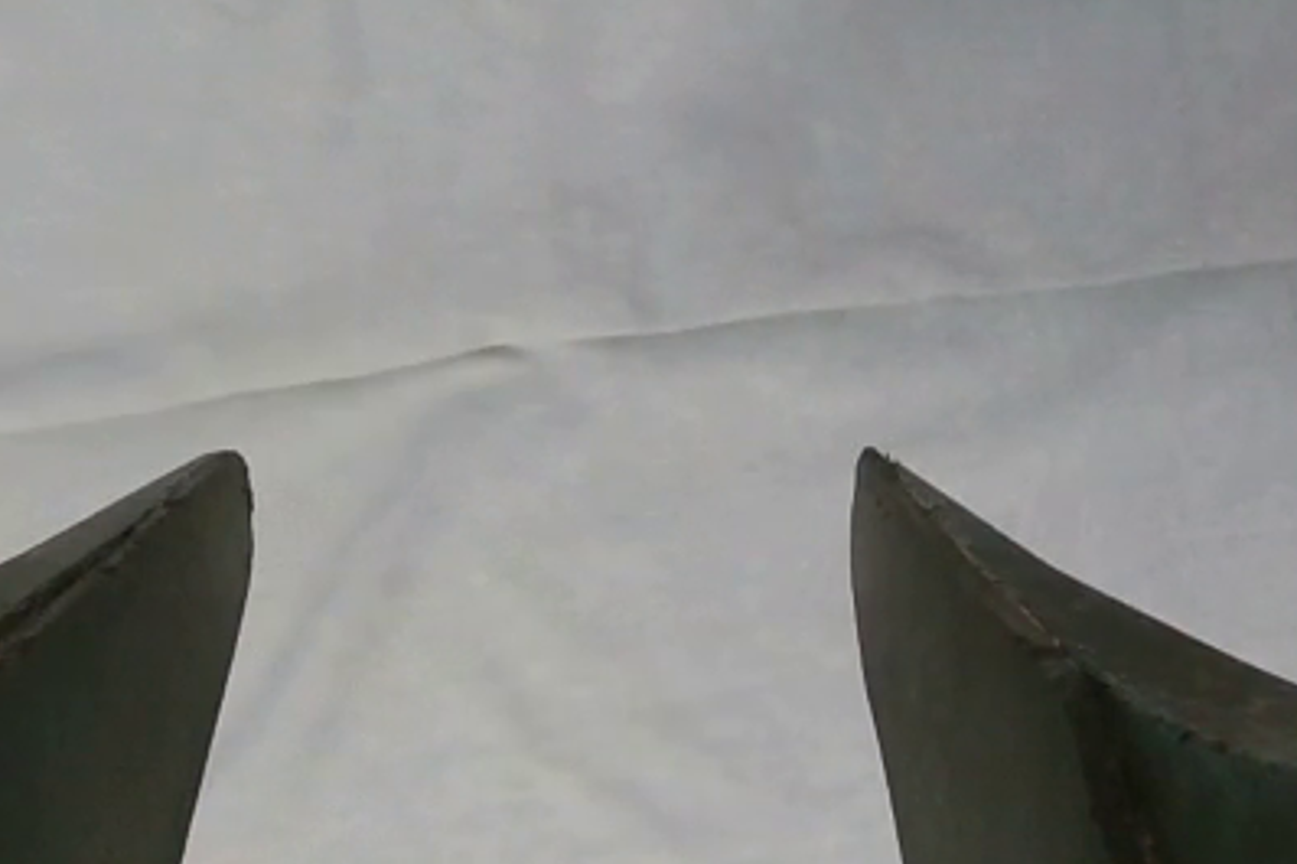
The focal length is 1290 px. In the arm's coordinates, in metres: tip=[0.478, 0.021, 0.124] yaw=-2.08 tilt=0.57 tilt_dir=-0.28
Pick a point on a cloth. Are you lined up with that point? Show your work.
Cloth: at (532, 50)
Where the gripper would land: (649, 247)
Offset right in the image ≈ -0.022 m
Offset up in the image ≈ 0.038 m
Image right, in the arm's axes = (cos(yaw), sin(yaw)) = (cos(-2.08), sin(-2.08)) = (-0.487, -0.873)
Image up, in the arm's axes = (-sin(yaw), cos(yaw)) = (0.873, -0.487)
Move = offset right × image right + offset up × image up = -0.022 × (-0.487, -0.873) + 0.038 × (0.873, -0.487) = (0.044, 0.001) m
New position = tip + move = (0.478, 0.021) + (0.044, 0.001) = (0.522, 0.022) m
Distance to move = √(0.044² + 0.001²) = 0.044 m
Lined up (within 0.02 m)? 0.044 ≥ 0.02, so no
